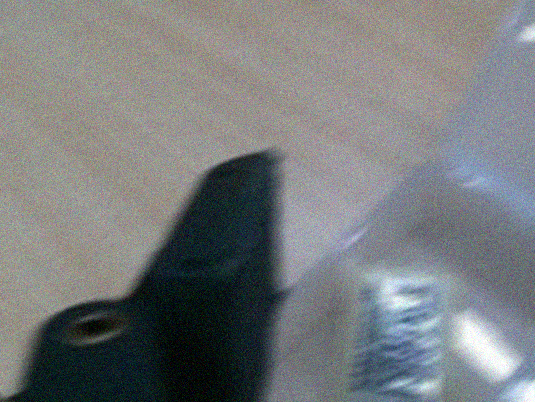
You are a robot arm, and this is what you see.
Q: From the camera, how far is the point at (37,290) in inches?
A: roughly 6.6 in
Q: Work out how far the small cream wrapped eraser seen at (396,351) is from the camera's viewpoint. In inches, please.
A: roughly 5.5 in
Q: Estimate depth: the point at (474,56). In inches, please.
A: roughly 7.7 in
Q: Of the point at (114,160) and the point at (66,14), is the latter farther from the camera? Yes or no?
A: yes
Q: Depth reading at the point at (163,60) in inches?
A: roughly 8.2 in
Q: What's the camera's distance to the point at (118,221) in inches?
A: roughly 7.0 in
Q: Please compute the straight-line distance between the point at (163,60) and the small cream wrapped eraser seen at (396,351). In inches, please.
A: roughly 4.5 in
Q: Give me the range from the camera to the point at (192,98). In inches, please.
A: roughly 7.8 in
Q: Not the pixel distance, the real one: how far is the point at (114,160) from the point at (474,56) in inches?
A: roughly 4.0 in
